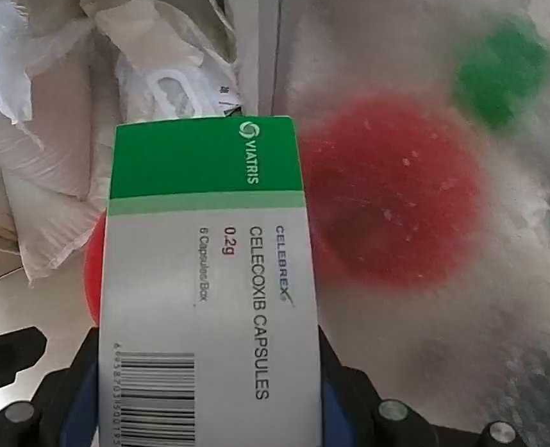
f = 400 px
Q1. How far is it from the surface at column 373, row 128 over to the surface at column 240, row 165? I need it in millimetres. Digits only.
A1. 71

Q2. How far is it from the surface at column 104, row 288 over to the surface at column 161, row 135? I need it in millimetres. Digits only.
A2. 49

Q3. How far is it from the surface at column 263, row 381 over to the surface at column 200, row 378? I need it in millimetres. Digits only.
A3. 16

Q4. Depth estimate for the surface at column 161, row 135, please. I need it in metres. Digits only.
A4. 0.113

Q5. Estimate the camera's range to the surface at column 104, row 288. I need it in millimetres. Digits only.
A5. 97

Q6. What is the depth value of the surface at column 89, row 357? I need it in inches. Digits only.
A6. 3.6

